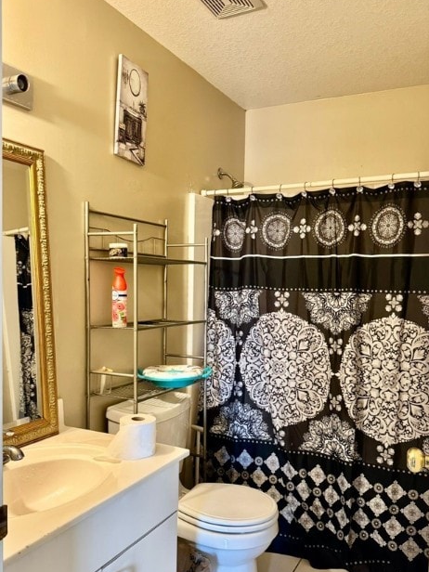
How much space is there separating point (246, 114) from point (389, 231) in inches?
51.7

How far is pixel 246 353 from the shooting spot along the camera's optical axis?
2.41 metres

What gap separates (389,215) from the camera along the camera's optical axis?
2162 millimetres

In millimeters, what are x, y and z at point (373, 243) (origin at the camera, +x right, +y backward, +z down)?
(727, -2193, -191)

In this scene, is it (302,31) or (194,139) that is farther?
(194,139)

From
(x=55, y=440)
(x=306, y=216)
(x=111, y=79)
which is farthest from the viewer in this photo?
(x=306, y=216)

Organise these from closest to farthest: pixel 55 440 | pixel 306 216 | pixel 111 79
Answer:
pixel 55 440, pixel 111 79, pixel 306 216

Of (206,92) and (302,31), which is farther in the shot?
(206,92)

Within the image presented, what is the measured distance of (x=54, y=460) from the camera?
4.56 ft

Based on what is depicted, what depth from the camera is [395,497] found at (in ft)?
6.99

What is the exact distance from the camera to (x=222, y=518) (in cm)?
177

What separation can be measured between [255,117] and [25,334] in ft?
6.72

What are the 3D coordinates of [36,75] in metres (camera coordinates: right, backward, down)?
(-0.59, -1.61, -0.70)

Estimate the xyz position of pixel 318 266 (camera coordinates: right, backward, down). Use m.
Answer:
(0.49, -2.28, -0.09)

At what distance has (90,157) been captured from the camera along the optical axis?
6.04 ft

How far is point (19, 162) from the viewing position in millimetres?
1539

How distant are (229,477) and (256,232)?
4.21ft

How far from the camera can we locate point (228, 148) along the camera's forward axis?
112 inches

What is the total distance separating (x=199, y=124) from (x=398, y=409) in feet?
5.64

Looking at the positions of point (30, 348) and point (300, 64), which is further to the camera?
point (300, 64)

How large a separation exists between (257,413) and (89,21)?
6.10ft

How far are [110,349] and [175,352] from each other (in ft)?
1.73

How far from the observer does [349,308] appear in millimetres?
2215
